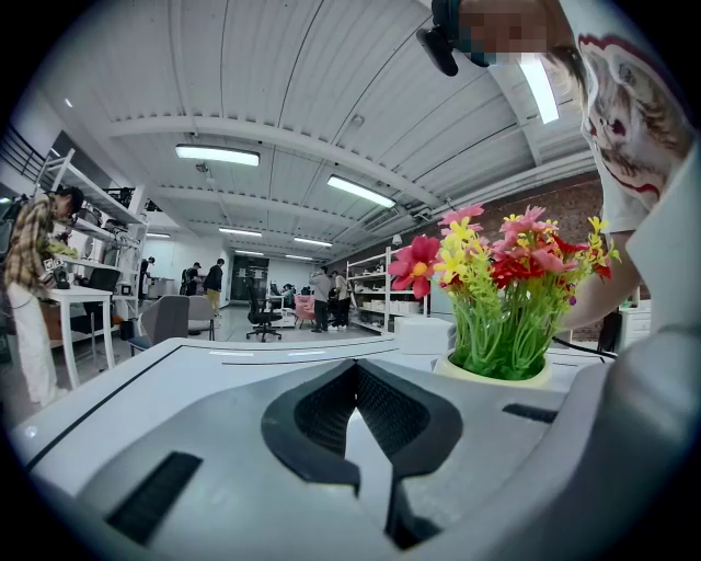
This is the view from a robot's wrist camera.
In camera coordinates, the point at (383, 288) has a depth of 12.8ft.
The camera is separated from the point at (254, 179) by 8.5ft.
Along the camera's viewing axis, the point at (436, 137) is 5.4ft out.
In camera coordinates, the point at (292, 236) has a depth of 18.1ft.
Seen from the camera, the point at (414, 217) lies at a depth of 10.9ft.
